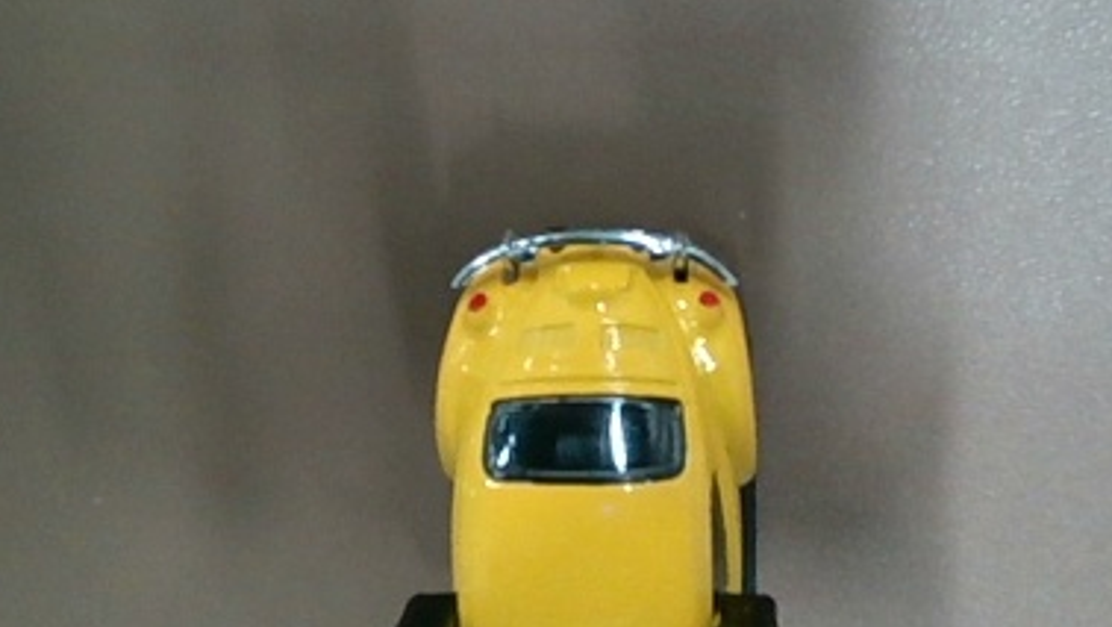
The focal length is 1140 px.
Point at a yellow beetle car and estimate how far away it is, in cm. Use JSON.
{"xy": [595, 398], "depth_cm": 14.5}
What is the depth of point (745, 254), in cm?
17.3
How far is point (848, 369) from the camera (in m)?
0.176
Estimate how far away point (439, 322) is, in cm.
17.9
